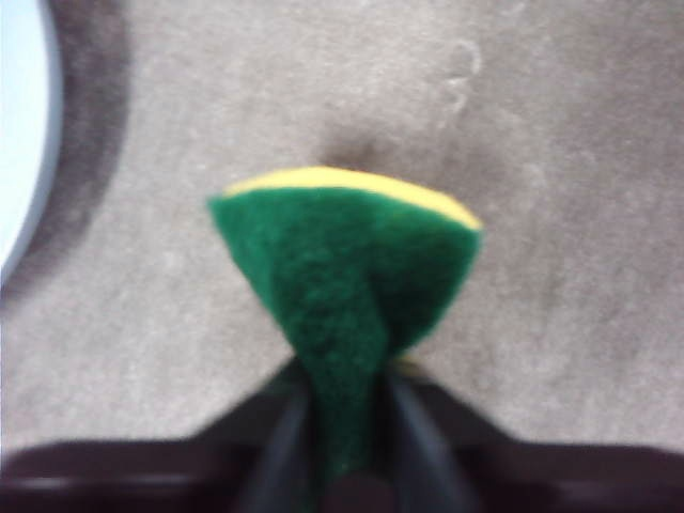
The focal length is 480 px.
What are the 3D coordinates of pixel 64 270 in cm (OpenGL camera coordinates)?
(-10.2, -0.6, -17.3)

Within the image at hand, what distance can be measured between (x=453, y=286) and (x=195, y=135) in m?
0.10

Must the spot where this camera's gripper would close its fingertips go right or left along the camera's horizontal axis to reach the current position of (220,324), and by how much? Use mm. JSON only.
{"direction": "left", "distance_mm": 45}

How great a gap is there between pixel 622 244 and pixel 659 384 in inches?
1.82

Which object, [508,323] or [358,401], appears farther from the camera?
[508,323]

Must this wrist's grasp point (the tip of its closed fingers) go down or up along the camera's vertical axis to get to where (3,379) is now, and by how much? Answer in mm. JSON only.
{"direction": "down", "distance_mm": 20}

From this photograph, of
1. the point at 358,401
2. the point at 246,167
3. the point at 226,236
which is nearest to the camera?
the point at 358,401

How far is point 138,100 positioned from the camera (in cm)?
16.7

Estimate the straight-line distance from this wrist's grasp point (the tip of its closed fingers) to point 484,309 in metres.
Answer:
0.05

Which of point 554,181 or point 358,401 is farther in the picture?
point 554,181

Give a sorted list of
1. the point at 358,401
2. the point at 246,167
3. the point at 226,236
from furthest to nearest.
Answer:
the point at 246,167 → the point at 226,236 → the point at 358,401

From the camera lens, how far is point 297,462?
9.2 centimetres

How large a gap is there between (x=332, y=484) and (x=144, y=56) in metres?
0.15

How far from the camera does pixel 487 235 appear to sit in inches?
6.16

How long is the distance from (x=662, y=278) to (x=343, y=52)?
125 millimetres

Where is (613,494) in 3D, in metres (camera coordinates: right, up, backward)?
(0.030, -0.027, -0.054)

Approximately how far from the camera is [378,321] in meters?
0.13

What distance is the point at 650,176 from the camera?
15.2cm

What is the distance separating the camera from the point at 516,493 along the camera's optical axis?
54 mm

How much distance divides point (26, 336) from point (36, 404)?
25 millimetres

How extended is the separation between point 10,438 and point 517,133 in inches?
8.26

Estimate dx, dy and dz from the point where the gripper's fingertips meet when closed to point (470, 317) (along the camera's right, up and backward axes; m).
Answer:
(0.040, 0.005, -0.025)

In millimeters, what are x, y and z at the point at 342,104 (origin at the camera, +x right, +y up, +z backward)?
(-3, 50, -159)

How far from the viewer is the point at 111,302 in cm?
17.1

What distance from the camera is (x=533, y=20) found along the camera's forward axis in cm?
15.3

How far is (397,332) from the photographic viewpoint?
133 millimetres

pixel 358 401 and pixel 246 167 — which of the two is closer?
pixel 358 401
